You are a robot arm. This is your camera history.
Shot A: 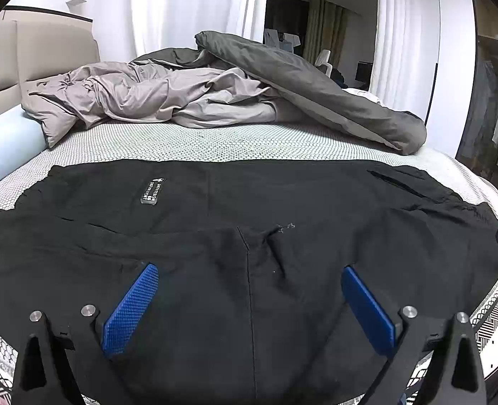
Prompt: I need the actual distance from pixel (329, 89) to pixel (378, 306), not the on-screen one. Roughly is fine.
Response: ~691 mm

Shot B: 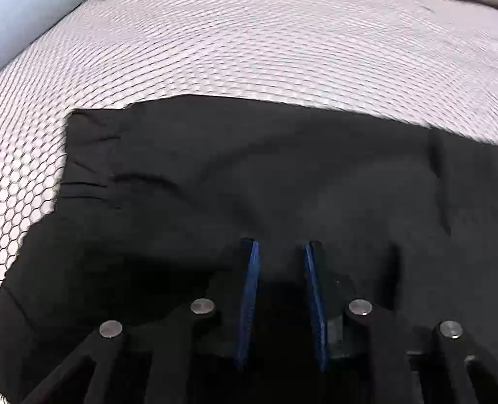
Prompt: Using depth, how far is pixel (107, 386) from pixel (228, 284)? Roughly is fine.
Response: ~48 mm

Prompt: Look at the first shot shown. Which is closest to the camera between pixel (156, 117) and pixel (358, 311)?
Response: pixel (358, 311)

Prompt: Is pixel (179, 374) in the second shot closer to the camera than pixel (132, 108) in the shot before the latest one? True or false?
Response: true

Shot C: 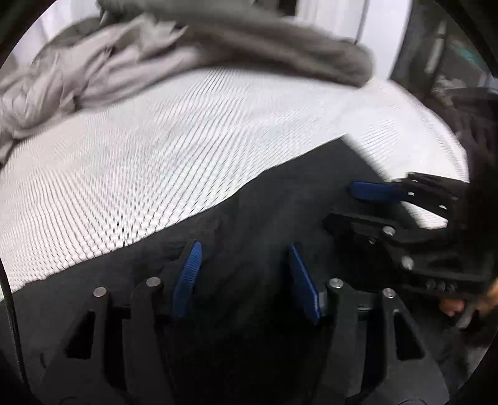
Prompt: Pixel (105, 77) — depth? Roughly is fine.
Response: ~314 mm

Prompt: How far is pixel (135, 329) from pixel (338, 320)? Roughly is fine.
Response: ~75 mm

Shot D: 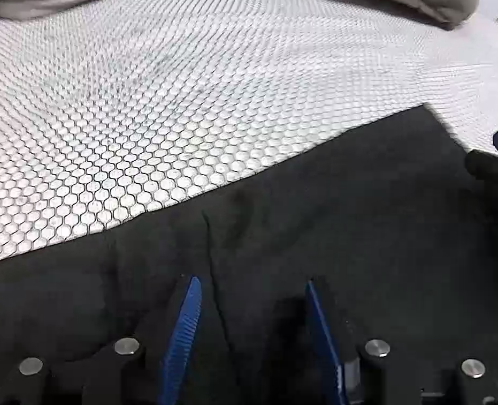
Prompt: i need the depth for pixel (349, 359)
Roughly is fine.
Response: ~72 mm

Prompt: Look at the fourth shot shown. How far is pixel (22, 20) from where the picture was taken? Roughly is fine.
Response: ~352 mm

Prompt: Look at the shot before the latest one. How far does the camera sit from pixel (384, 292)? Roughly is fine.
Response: ~65 mm

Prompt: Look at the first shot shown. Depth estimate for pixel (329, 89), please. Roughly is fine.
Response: ~598 mm

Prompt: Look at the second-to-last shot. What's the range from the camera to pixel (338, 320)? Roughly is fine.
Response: ~56 mm

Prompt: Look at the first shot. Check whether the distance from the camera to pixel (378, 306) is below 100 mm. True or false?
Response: true

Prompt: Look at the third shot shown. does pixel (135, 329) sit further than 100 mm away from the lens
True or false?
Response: false

